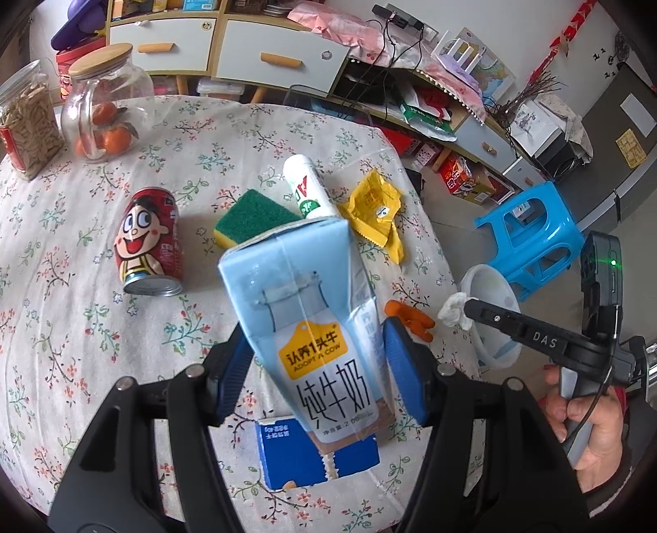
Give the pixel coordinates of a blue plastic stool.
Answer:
[534, 230]

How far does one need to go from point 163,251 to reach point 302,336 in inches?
5.30

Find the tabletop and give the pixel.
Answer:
(82, 287)

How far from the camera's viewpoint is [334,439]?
0.098 m

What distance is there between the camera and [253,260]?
0.278 feet

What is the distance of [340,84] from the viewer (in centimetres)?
69.0

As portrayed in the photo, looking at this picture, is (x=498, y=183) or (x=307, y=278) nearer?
(x=307, y=278)

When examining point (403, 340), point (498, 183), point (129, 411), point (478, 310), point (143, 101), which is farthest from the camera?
point (498, 183)

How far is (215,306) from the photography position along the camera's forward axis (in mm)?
200

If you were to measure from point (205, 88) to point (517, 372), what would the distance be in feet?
5.200

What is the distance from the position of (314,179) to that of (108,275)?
22.8cm

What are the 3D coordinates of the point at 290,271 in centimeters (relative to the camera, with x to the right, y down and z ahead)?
(-1.0, 0.5, 8.9)

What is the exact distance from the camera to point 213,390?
0.067 metres

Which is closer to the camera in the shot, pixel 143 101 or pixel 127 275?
pixel 127 275

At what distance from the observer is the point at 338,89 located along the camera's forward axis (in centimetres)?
69.4

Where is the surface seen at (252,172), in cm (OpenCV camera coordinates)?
(-7.9, -10.1, 28.1)

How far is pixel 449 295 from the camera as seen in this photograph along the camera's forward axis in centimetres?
30.1

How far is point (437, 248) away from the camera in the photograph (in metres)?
0.336

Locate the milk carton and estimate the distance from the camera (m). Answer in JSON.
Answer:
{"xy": [312, 312], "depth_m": 0.093}

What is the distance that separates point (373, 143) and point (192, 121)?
300mm
